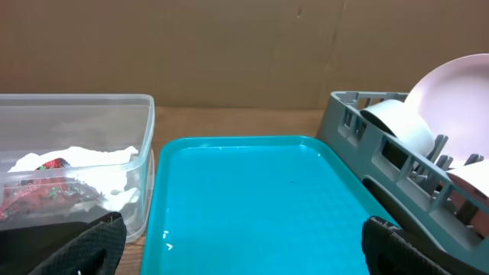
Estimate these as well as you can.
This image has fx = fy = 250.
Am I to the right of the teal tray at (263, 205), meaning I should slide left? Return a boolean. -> False
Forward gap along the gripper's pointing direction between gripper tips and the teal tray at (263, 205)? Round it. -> ~19 cm.
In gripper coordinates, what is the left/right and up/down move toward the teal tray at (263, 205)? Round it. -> Right by 2 cm / down by 16 cm.
